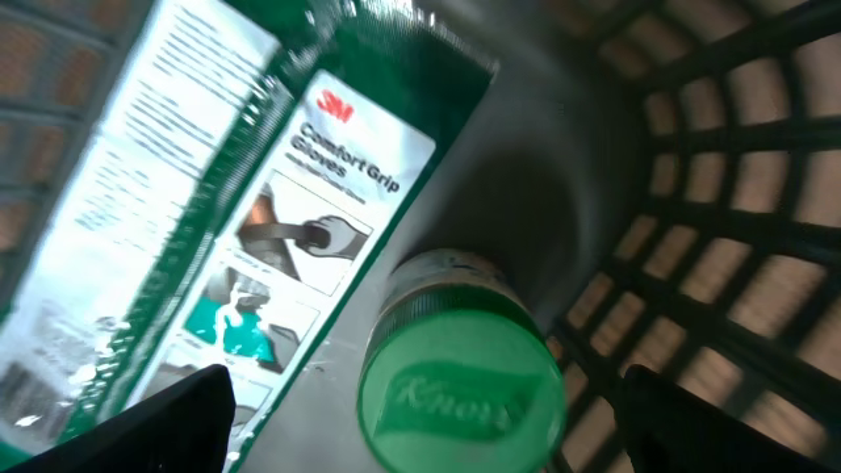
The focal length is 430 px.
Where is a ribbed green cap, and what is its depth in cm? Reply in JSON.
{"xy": [460, 402], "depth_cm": 11.7}
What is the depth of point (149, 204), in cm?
18.8
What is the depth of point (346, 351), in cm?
21.3
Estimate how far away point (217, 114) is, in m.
0.18
